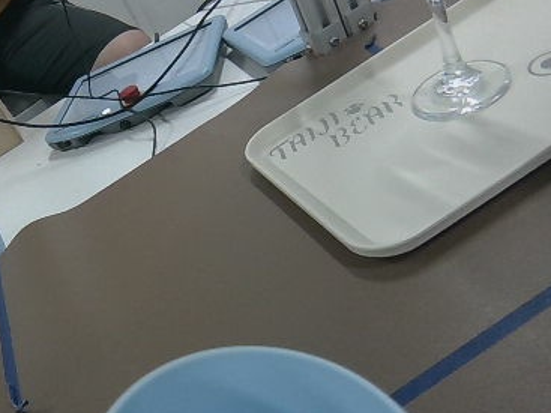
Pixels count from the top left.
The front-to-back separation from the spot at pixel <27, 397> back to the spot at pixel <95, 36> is 93 cm.
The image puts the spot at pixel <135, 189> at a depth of 63 cm.
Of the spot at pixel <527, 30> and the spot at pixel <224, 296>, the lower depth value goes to the spot at pixel <224, 296>.
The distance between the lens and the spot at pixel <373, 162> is 51 cm.
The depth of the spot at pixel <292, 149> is 57 cm.
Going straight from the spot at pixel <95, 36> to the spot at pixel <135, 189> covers 85 cm.
